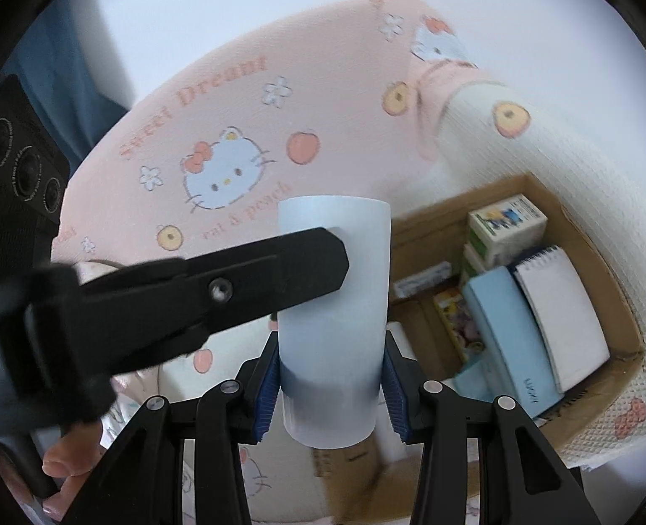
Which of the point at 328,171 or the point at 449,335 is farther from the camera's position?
the point at 328,171

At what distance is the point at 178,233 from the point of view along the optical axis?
0.527 metres

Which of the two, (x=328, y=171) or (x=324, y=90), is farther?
(x=328, y=171)

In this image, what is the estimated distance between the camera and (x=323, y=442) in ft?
0.297

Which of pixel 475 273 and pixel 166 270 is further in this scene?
pixel 475 273

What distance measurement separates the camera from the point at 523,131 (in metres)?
0.207

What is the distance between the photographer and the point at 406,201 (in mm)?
491

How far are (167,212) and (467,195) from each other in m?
0.572

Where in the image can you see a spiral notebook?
(566, 314)

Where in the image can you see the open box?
(595, 259)

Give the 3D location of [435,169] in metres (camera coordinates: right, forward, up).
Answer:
(0.234, 0.472, 0.193)

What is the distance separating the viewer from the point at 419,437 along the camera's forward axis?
0.061 metres

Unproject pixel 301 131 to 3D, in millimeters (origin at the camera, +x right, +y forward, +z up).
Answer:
(-42, 463, 261)

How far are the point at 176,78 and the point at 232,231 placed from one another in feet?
1.204

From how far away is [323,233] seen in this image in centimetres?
7.4

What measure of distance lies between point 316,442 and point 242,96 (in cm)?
51.9

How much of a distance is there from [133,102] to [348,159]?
49.6cm

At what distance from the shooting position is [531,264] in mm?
194

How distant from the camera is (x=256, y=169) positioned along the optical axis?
1.627 ft
